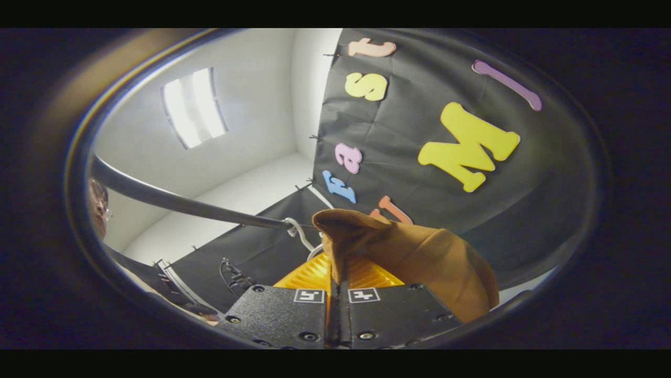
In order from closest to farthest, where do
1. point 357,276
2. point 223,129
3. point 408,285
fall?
point 408,285 → point 357,276 → point 223,129

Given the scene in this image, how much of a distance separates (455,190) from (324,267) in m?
0.64

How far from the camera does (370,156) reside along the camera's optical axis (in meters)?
0.75

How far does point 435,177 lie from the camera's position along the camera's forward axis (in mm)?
544

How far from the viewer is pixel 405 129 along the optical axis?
49.9 centimetres

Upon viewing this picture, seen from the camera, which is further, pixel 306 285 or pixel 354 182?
pixel 354 182

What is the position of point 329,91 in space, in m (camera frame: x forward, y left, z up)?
(0.614, 0.033, 0.647)

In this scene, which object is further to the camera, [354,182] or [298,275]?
[354,182]

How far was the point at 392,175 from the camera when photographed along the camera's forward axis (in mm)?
718

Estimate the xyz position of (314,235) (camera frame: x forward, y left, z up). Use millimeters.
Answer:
(1213, 169, -299)

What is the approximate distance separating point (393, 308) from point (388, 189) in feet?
2.63

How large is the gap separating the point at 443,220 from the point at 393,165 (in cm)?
39.9

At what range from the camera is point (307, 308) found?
5.7cm

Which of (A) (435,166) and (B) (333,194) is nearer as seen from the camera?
(A) (435,166)

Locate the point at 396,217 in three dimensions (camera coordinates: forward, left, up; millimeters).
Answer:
(891, -360, -104)

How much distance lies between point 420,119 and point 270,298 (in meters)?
0.62

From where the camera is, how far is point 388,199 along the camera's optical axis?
856mm

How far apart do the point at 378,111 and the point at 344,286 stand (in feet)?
2.21

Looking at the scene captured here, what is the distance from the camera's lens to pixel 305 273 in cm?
10.0

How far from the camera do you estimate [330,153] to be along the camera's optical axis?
0.97 m

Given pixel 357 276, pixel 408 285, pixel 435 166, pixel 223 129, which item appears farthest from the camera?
pixel 223 129

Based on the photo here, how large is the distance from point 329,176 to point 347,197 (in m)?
0.22

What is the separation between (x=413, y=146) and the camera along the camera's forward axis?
52.6 centimetres
